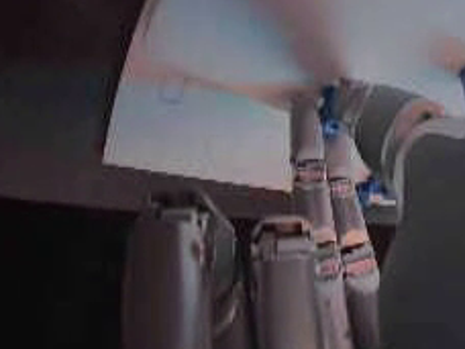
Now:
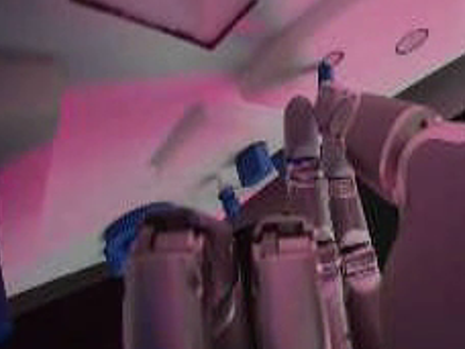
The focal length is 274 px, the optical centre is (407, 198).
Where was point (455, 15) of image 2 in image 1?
out of view
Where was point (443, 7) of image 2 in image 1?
out of view
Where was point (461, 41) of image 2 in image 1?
out of view
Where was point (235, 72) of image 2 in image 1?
out of view
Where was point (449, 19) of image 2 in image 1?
out of view
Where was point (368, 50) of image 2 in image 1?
out of view
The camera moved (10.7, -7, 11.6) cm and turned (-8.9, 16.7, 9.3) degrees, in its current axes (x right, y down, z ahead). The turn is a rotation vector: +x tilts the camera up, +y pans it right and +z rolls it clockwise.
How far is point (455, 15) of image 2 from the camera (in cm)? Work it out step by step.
Same point in image 1: out of view, so can't triangulate
Estimated depth ~ 16.2 cm
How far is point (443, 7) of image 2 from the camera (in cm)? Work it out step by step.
Same point in image 1: out of view, so can't triangulate
Estimated depth ~ 14.4 cm
